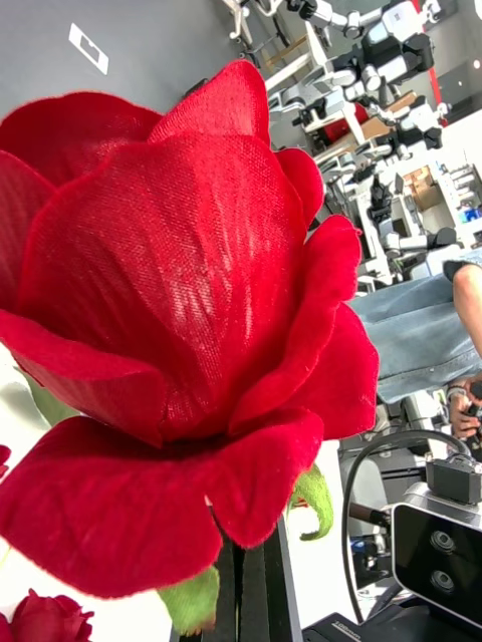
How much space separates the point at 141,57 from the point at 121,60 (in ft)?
0.858

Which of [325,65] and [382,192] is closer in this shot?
[382,192]

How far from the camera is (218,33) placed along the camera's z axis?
3.756 meters

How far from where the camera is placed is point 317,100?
2.398 metres

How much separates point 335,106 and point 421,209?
10.488 ft

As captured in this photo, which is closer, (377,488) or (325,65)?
(377,488)

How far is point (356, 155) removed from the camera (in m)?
3.609

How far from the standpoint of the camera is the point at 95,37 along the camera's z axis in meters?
2.063

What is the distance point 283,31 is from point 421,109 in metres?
1.764

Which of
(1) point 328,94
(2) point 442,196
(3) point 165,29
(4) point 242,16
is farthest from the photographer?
(2) point 442,196

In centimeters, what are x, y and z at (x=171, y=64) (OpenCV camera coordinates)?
(-46.9, -178.7, 270.9)

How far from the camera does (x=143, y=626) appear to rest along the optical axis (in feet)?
1.446

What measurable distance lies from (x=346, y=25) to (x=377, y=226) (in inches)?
55.61

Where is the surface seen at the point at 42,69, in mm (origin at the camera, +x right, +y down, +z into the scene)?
(-838, -1078, 1664)

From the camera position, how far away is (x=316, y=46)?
3.411 meters

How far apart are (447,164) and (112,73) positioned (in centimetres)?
398.0

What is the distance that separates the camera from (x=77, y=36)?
193.5cm

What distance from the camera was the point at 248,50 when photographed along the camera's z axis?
421.0cm

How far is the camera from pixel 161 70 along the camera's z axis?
100.73 inches

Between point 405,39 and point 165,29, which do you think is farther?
point 165,29

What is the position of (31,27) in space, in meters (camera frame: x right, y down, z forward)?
(-0.897, -1.275, 1.687)

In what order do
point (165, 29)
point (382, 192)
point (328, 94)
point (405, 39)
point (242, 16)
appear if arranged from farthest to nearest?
point (242, 16), point (165, 29), point (328, 94), point (405, 39), point (382, 192)

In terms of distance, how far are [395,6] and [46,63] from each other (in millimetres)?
1833
